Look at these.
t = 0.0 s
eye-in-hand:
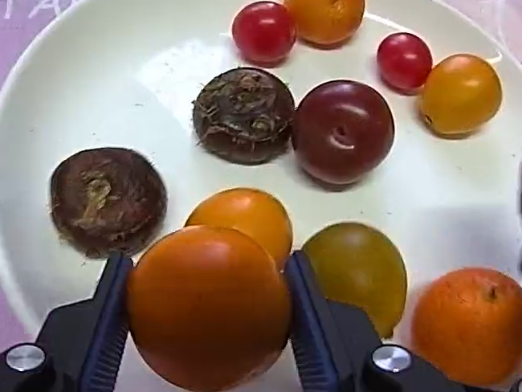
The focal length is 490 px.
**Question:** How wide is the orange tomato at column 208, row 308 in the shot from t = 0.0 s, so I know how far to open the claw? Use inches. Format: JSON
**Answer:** {"result_in": 1.4}

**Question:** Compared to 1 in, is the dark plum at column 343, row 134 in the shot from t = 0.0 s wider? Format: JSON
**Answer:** {"result": true}

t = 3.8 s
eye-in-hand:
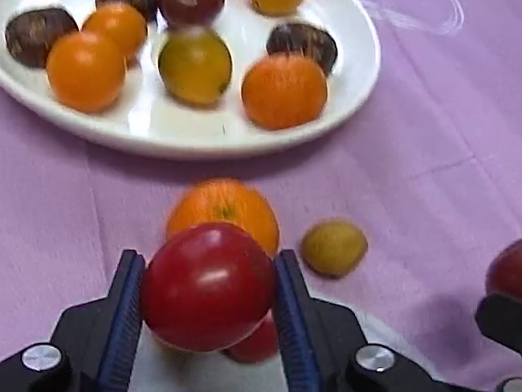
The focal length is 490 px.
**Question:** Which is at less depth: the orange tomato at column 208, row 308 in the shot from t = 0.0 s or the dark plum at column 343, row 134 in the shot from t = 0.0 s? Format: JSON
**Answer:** {"result": "orange tomato"}

